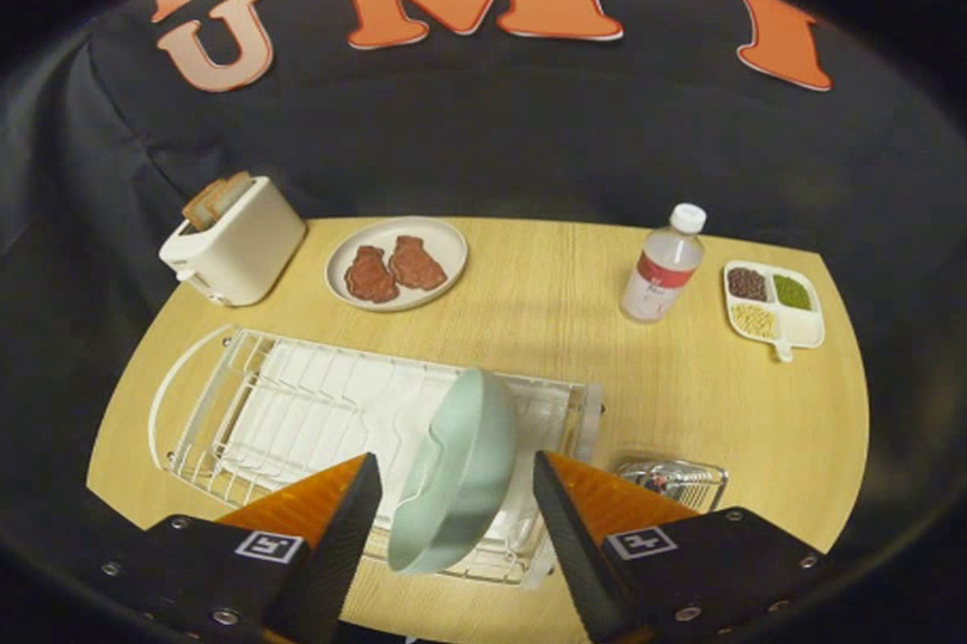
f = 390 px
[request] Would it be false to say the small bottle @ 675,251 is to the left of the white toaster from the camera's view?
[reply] yes
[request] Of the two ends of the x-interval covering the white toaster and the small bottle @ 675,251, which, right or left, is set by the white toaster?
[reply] left
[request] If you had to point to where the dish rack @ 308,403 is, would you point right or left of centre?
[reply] left
